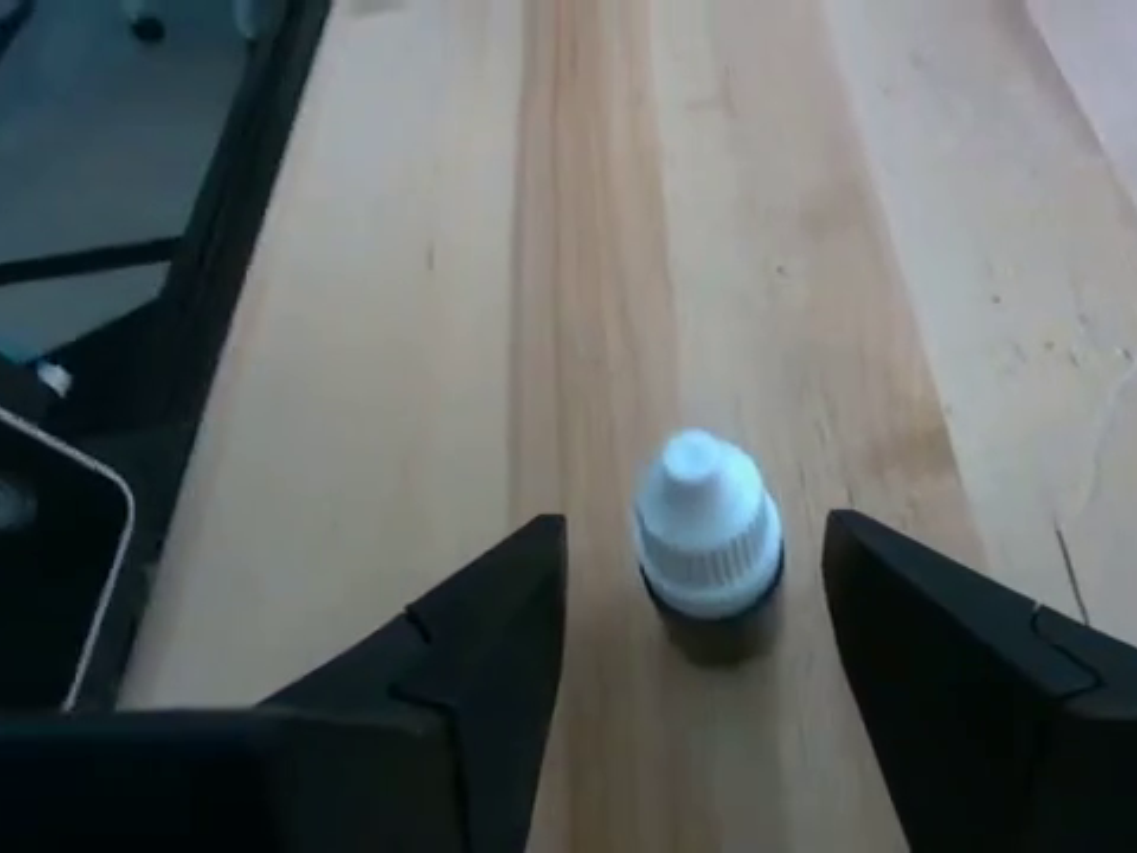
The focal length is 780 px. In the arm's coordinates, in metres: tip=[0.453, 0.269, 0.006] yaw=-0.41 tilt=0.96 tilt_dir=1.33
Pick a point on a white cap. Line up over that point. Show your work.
White cap: at (711, 558)
Where the gripper would land: (713, 555)
Offset right in the picture ~ 0.003 m
Offset up in the picture ~ -0.012 m
Picture right, in the arm's axes = (cos(yaw), sin(yaw)) = (cos(-0.41), sin(-0.41)) = (0.917, -0.399)
Picture up, in the arm's axes = (-sin(yaw), cos(yaw)) = (0.399, 0.917)
Move = offset right * picture right + offset up * picture up = 0.003 * (0.917, -0.399) + (-0.012) * (0.399, 0.917) = (-0.002, -0.012) m
Target = tip + move = (0.453, 0.269) + (-0.002, -0.012) = (0.451, 0.257) m
Length of the move = sqrt((-0.002)**2 + (-0.012)**2) = 0.012 m
Lined up already (within 0.02 m)? 0.012 < 0.02, so yes
